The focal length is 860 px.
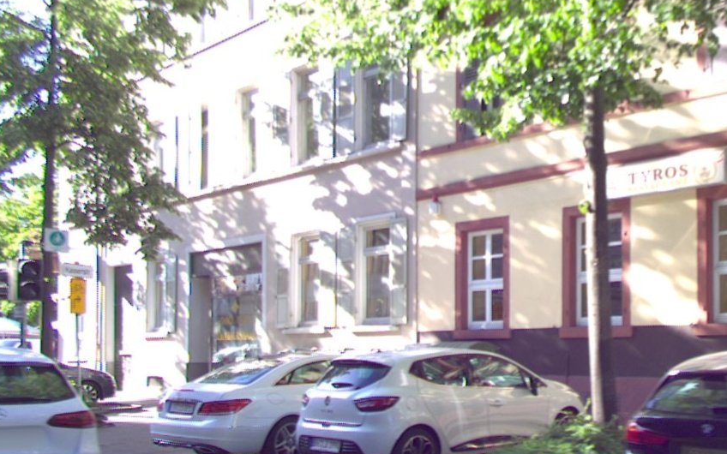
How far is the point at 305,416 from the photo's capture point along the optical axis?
31.9 ft

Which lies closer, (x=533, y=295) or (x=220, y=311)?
(x=533, y=295)

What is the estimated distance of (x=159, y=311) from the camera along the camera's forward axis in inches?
1091

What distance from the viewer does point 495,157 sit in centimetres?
1641

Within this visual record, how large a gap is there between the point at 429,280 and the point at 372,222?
7.86ft

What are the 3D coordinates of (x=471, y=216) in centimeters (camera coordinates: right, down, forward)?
(213, -22, 1680)

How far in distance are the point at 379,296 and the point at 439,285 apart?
2472mm

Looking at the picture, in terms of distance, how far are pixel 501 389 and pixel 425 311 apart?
25.3ft

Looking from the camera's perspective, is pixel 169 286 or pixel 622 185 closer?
pixel 622 185

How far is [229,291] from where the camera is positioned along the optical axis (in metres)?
23.9

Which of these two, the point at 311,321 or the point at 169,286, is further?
the point at 169,286

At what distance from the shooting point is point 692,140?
511 inches

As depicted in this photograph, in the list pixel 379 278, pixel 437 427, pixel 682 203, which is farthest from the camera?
pixel 379 278

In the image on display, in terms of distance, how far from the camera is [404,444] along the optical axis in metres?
8.87

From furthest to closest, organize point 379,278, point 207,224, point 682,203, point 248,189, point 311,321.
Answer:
1. point 207,224
2. point 248,189
3. point 311,321
4. point 379,278
5. point 682,203

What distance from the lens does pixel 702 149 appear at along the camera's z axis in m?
12.9

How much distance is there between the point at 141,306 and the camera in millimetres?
27540

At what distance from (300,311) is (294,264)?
3.73ft

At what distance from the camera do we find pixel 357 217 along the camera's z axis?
19.7 m

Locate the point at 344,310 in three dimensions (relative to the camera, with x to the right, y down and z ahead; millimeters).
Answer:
(-415, 1841, 19686)

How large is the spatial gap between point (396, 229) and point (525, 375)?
8.38 metres

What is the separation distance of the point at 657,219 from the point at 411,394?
6.25 metres

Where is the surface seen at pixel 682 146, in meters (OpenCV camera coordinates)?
(5.03, -1.29, 13.11)
